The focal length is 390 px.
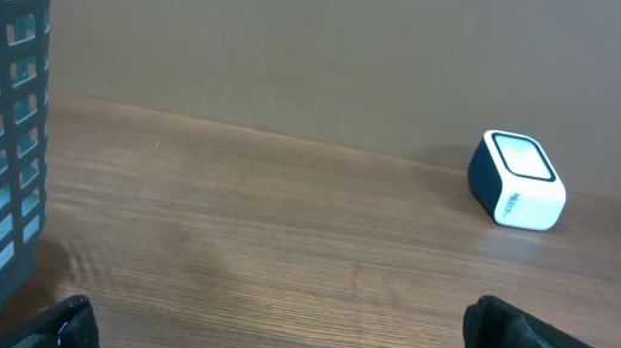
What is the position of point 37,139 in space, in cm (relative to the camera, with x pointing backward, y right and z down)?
(-25.0, -18.3, -2.4)

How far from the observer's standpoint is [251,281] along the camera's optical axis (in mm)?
342

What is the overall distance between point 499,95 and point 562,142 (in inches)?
5.47

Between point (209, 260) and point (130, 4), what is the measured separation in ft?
1.329

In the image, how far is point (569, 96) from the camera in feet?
1.985

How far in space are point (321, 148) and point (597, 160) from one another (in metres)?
0.449

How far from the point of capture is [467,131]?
63.2 centimetres

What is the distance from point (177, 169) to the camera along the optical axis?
1.560 ft

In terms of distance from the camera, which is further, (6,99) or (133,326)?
(133,326)

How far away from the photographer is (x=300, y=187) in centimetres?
50.1

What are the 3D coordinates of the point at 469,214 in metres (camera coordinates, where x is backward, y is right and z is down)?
(-0.531, 0.210, 0.054)

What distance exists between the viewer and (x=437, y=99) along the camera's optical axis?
607 millimetres

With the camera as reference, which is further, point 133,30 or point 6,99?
point 133,30

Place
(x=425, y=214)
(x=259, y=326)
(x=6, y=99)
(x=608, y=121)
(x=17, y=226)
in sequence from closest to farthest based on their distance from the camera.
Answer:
(x=6, y=99) → (x=17, y=226) → (x=259, y=326) → (x=425, y=214) → (x=608, y=121)

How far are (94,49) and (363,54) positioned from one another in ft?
1.318

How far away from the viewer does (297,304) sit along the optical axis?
33.0cm

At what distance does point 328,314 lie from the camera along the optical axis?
0.328m

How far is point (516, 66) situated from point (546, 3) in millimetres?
87

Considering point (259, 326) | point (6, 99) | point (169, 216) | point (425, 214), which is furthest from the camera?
point (425, 214)

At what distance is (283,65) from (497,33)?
30.2 centimetres

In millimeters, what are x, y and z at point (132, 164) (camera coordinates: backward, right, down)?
(-461, -216, -12)

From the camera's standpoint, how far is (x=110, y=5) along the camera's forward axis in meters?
0.540

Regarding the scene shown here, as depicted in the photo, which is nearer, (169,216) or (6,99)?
(6,99)
